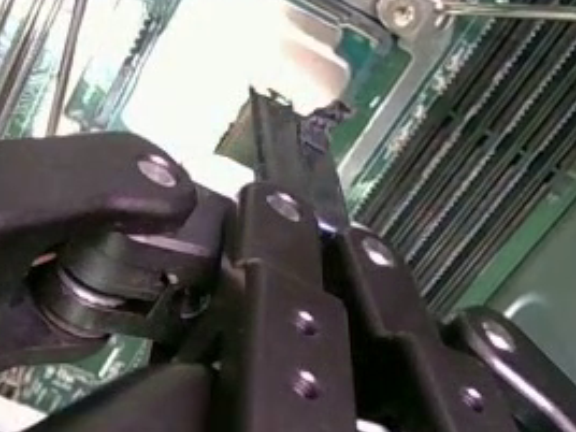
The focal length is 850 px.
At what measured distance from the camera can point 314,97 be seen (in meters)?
0.195

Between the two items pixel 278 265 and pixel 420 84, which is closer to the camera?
pixel 278 265

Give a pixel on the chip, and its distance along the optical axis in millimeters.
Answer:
(211, 48), 188 millimeters

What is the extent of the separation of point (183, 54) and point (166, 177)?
0.267 feet

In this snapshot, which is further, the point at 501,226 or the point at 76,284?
the point at 501,226

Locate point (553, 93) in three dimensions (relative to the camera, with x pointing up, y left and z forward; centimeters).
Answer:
(2.9, -6.1, 20.3)

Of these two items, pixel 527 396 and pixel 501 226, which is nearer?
pixel 527 396

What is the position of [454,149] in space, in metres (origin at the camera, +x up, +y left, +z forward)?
(0.016, -0.040, 0.211)

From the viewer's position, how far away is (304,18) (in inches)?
7.31

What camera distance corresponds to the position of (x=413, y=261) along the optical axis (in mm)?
227

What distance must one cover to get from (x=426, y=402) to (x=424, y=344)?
11 millimetres

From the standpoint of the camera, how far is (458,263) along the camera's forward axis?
0.229 m

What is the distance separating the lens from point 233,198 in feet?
0.421

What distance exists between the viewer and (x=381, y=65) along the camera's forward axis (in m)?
0.199

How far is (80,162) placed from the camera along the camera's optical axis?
0.343ft

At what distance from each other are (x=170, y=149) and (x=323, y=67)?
4.1 centimetres

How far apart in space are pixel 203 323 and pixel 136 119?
10.0cm

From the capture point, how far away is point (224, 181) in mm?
135
